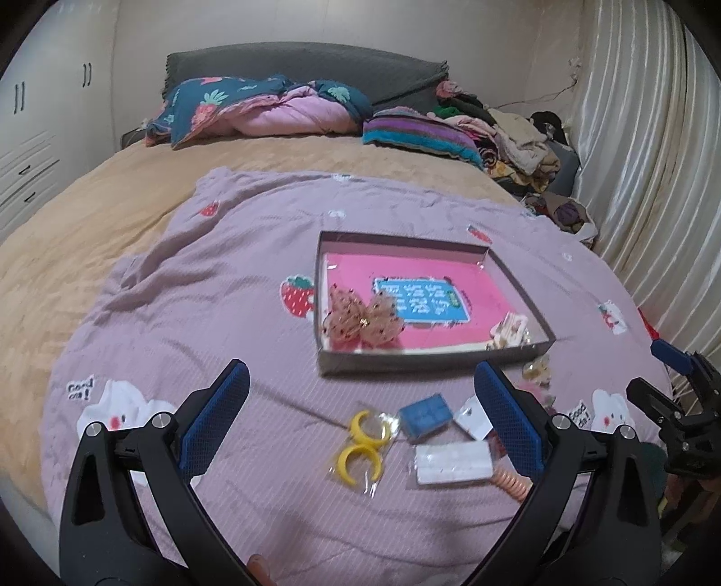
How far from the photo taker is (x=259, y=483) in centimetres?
17.4

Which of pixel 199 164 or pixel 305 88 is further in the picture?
pixel 305 88

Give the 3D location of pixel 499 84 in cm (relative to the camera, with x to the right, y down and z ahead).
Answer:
(119.9, -174.6, 169.2)

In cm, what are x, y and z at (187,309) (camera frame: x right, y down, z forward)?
(-21.7, 2.8, 29.9)

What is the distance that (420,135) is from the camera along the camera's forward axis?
1.125 metres

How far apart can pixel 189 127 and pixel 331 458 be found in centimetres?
133.5

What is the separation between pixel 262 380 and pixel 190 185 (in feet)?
2.057

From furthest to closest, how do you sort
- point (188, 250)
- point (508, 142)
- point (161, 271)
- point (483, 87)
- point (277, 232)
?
point (483, 87)
point (508, 142)
point (277, 232)
point (188, 250)
point (161, 271)

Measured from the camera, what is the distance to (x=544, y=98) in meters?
1.519

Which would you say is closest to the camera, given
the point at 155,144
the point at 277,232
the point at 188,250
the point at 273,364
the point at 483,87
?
the point at 273,364

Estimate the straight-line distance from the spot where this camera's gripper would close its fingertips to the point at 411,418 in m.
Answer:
0.129

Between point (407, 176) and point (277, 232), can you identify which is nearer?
point (277, 232)

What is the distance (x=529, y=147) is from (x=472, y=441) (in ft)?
6.382

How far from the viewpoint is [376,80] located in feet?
5.304

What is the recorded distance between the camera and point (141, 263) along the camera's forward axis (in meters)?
0.300

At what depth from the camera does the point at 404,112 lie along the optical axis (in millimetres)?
1218

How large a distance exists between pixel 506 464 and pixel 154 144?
5.650 feet

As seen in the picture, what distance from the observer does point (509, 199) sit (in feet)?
2.921

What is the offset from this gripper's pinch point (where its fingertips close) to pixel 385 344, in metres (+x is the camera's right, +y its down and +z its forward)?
(0.028, 0.030, 0.176)

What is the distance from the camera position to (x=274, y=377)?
9.94 inches

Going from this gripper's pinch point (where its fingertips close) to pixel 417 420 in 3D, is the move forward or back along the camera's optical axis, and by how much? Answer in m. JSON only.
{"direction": "forward", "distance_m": 0.090}

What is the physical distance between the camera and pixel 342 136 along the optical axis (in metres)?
1.221

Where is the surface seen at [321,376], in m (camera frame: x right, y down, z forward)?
(-0.039, 0.088, 0.263)

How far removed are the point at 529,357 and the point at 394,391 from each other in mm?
189

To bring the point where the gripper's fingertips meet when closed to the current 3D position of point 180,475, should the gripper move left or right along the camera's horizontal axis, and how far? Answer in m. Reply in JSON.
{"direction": "left", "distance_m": 0.042}

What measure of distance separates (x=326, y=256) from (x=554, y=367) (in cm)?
38.2

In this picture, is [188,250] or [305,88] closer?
[188,250]
